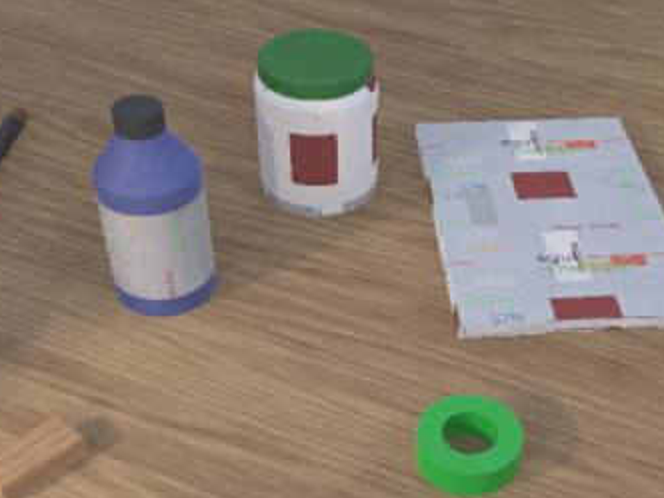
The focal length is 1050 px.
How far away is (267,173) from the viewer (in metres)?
0.765

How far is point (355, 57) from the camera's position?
2.390 feet

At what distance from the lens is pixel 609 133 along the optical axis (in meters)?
0.837

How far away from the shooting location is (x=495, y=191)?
77.6cm

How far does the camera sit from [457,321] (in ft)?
2.191

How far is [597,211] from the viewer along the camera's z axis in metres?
0.754
